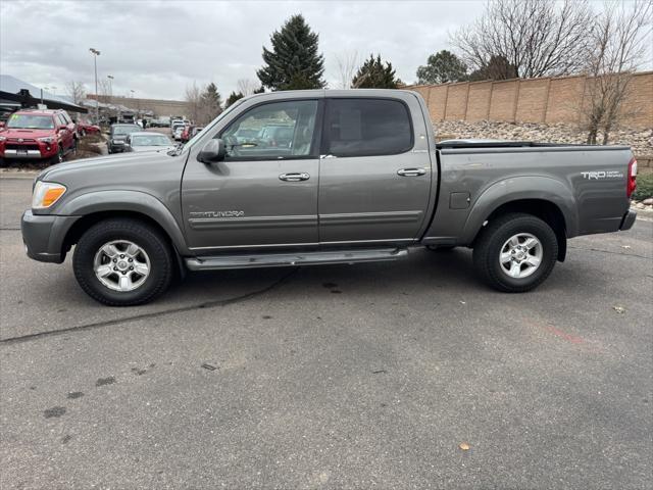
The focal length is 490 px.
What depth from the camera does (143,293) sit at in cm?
447

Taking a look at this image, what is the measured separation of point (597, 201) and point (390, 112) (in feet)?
7.46

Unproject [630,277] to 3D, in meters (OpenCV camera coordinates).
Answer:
(3.53, 0.37, 5.64)

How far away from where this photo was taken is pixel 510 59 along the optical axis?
36.1 m

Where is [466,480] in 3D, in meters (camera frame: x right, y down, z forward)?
(0.68, 1.14, 2.36)

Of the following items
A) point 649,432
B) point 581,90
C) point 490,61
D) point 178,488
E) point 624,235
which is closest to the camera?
point 178,488

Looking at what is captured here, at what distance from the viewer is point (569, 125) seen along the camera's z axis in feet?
78.4

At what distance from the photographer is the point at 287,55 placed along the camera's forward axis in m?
53.4

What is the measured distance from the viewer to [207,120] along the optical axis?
6544 centimetres

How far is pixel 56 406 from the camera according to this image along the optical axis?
2.91 metres

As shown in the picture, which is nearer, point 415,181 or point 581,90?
point 415,181

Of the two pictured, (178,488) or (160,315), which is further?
(160,315)

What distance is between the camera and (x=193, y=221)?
4348mm

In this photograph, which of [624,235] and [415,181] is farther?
[624,235]

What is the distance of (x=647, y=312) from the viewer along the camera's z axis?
4.56m

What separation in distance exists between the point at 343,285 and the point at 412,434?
2589 mm

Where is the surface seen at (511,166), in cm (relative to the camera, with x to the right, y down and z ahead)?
(179, -76, 470)

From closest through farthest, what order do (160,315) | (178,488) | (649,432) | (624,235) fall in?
(178,488) → (649,432) → (160,315) → (624,235)

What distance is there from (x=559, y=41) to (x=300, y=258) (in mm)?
36868

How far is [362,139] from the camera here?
4.59m

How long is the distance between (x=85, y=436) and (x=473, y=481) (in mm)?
2054

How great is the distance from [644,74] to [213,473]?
23506 millimetres

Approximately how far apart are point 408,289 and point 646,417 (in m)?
2.51
